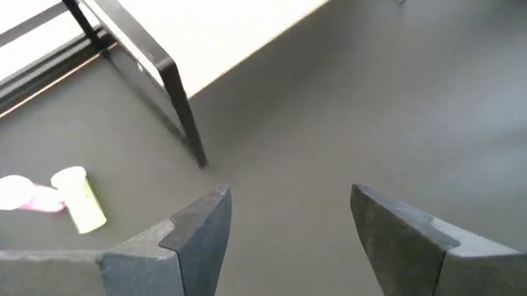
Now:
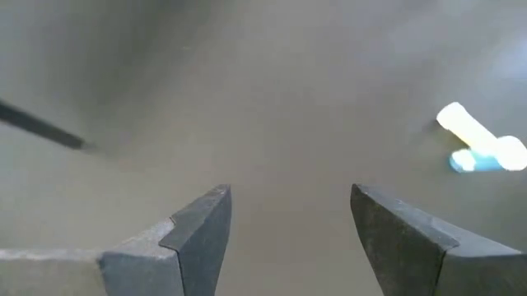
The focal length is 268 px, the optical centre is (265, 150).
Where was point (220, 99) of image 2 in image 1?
[326, 164]
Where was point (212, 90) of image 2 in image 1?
[322, 154]
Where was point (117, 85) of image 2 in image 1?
[247, 125]
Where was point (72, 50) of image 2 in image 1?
[223, 87]
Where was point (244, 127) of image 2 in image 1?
[339, 195]
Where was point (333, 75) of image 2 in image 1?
[430, 176]
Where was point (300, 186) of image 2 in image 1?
hidden
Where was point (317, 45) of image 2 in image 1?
[421, 145]
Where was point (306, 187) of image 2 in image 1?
hidden
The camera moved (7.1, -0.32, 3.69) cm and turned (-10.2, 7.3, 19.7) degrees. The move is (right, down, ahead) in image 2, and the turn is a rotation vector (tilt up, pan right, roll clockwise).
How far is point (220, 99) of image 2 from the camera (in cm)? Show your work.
Match in image 1: (326, 164)
Lens distortion: small
Without the rotation = (326, 164) rotated by (10.2, -7.3, -19.7) degrees = (285, 102)
Disparity in x = 285 - 220 = 65 px
Pixels from centre = 285 - 265 = 20 px
Depth = (focal length * move right - pixels from centre * move ahead) / disparity = (268 * 7.1 - 20 * 3.69) / 65 = (1902.8 - 73.8) / 65 = 1829 / 65 = 28.1 cm
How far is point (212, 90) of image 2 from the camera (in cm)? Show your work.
Match in image 1: (322, 154)
Lens distortion: small
Without the rotation = (322, 154) rotated by (10.2, -7.3, -19.7) degrees = (278, 93)
Disparity in x = 278 - 212 = 66 px
Pixels from centre = 278 - 265 = 13 px
Depth = (focal length * move right - pixels from centre * move ahead) / disparity = (268 * 7.1 - 13 * 3.69) / 66 = (1902.8 - 47.97) / 66 = 1854.83 / 66 = 28.1 cm
